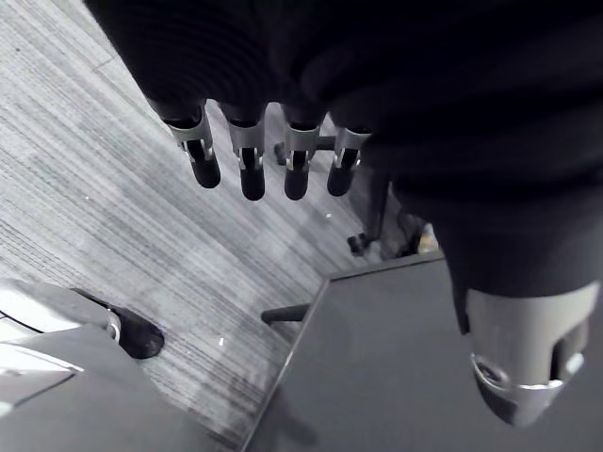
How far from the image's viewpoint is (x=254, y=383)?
629mm

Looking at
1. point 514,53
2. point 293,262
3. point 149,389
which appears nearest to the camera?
point 514,53

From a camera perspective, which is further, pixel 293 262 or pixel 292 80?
pixel 293 262

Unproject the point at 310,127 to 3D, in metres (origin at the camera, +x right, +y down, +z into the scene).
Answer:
(0.000, -0.047, 0.125)

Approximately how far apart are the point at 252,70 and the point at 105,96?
2.192ft

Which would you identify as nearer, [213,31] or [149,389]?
[213,31]

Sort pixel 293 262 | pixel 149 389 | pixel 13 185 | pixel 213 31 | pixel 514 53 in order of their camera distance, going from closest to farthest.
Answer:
pixel 514 53 → pixel 213 31 → pixel 149 389 → pixel 13 185 → pixel 293 262

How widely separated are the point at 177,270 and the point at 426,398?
0.503 metres

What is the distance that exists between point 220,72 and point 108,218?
57.7 cm

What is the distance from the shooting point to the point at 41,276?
1.550 ft

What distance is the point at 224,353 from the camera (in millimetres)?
600

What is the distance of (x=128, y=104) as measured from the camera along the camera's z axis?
58.0 centimetres

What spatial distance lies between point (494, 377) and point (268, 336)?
2.026 ft

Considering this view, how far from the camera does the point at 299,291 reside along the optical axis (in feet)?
2.349

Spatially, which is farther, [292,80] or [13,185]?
[13,185]

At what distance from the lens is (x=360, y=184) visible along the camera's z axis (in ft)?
2.928

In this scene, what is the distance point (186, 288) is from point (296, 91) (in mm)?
577

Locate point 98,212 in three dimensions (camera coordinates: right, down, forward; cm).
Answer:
(-39.1, -4.2, 52.4)

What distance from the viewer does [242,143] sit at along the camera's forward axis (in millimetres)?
145

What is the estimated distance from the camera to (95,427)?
0.511 feet

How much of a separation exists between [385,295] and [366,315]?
1.48 inches

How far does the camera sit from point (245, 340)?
626 mm

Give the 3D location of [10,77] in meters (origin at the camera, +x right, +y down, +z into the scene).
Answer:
(-0.530, -0.278, 0.488)
